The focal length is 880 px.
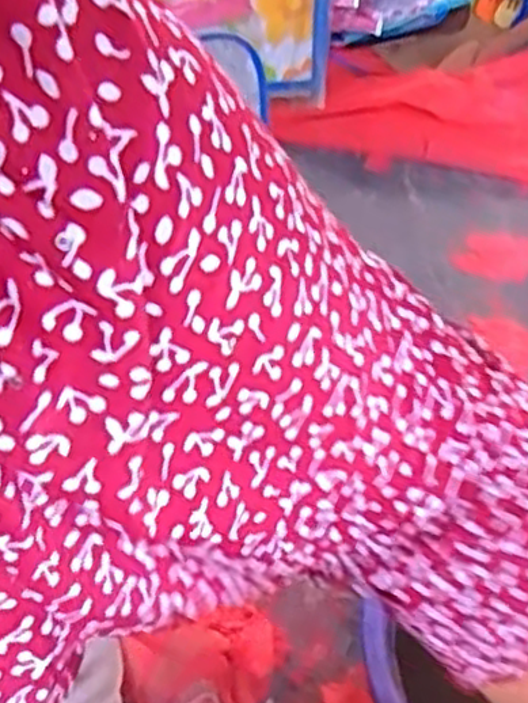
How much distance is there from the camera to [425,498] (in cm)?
29.1

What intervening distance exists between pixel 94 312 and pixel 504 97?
1143mm

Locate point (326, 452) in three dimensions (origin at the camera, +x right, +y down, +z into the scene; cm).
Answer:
(1.8, 3.0, 25.4)

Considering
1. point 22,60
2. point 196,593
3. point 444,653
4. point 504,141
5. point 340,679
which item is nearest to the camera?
point 22,60

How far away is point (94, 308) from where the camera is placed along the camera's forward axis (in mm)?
168

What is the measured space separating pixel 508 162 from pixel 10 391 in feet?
3.509

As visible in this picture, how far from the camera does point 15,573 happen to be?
8.78 inches

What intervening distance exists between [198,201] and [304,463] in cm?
9.4

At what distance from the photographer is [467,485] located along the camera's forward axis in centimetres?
30.5

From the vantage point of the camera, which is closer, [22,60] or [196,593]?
[22,60]

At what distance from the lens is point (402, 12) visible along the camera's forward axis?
1.271 m

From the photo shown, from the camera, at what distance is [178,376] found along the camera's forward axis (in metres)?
0.205

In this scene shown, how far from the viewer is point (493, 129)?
1.165m

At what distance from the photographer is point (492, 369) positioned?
1.053 ft

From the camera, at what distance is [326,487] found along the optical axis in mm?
262

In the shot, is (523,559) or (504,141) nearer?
(523,559)

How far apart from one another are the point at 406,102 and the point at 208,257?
42.56 inches

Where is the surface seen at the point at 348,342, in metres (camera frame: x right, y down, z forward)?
(0.024, -0.002, 0.243)

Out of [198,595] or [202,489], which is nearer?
[202,489]

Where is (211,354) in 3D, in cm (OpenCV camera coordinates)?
(-1.2, 0.1, 20.6)

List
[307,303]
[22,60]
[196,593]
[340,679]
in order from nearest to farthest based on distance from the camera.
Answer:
1. [22,60]
2. [307,303]
3. [196,593]
4. [340,679]

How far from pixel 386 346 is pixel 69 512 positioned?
10.2cm

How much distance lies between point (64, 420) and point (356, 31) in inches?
45.90
